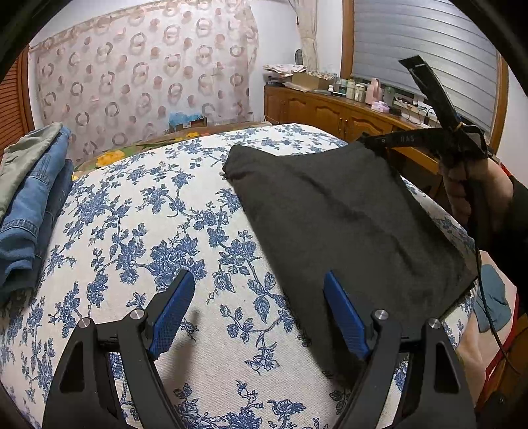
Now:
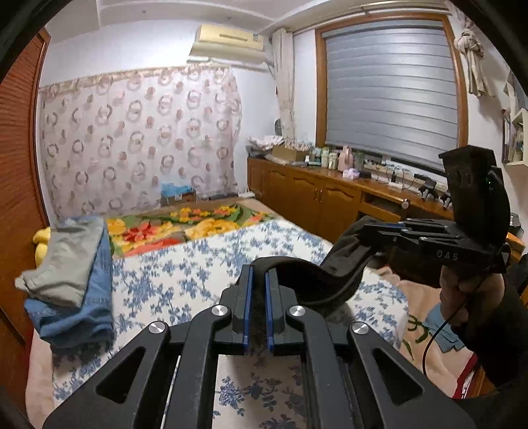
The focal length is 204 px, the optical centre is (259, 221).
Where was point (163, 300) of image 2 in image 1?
[112, 219]
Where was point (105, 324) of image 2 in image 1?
[23, 261]
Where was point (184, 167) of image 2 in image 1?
[194, 95]
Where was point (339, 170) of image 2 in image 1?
[367, 102]
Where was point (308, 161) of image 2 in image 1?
[331, 90]
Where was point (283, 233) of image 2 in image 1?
[309, 136]
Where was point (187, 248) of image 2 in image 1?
[170, 150]
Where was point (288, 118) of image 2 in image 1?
[310, 48]
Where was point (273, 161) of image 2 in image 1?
[293, 88]
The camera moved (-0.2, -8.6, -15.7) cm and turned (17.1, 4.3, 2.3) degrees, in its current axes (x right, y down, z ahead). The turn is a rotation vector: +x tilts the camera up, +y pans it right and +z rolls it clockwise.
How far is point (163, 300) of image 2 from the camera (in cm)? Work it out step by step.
In image 1: (112, 219)
Lens distortion: too large to triangulate
Depth: about 32.0 cm
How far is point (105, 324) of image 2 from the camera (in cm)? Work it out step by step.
In image 1: (23, 261)
Lens distortion: too large to triangulate
Depth: about 20.7 cm
